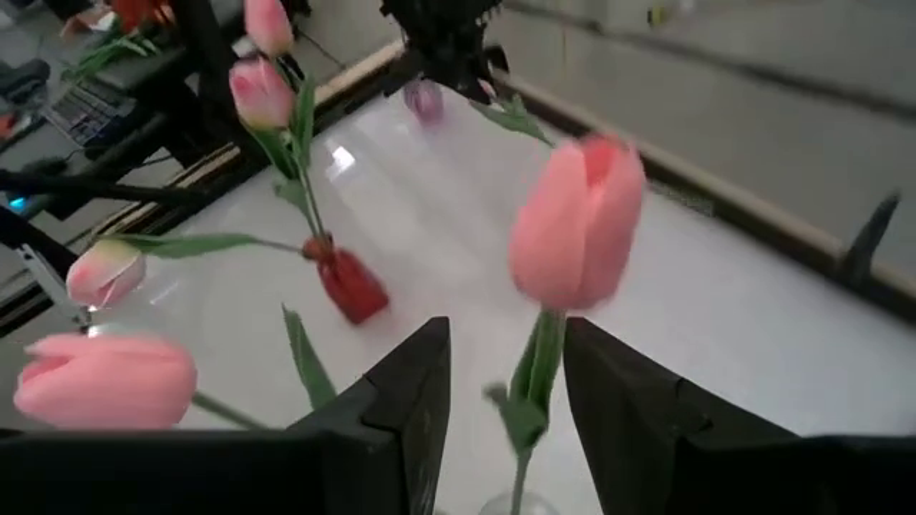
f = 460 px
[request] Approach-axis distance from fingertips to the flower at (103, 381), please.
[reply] 2.3 centimetres
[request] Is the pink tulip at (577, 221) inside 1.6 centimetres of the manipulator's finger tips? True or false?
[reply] false
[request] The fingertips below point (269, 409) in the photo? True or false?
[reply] false
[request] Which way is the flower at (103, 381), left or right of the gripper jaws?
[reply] left
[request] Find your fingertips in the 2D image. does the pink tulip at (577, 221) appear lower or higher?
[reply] higher
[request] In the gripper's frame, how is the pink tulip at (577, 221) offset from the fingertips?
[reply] 1.6 centimetres right; 2.6 centimetres up; 0.8 centimetres forward
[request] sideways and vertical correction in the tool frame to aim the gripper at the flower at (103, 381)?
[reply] 12.2 centimetres left; 3.0 centimetres down
